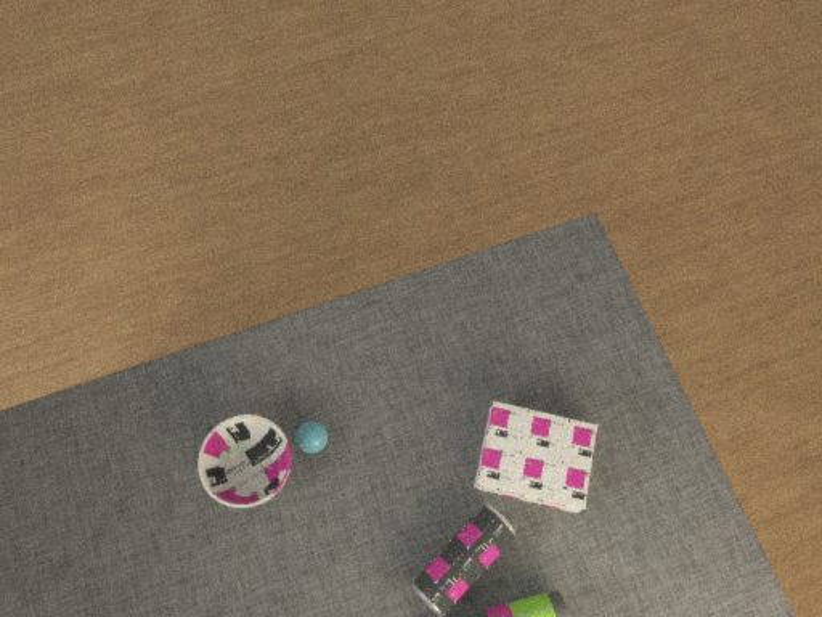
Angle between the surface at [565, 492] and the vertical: 90°
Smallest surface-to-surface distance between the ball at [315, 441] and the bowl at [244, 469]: 0.6 inches
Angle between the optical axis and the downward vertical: 20°
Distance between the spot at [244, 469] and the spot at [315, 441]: 4.0 inches
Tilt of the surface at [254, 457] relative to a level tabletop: 0°
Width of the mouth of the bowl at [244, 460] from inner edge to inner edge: 4.1 inches
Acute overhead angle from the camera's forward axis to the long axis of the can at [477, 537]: 43°
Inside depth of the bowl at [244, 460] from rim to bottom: 2.0 inches
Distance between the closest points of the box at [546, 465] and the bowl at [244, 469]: 9.0 inches
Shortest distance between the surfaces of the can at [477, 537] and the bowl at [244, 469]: 7.5 inches
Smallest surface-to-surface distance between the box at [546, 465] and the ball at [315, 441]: 7.7 inches
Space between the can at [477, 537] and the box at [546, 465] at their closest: 0.7 inches
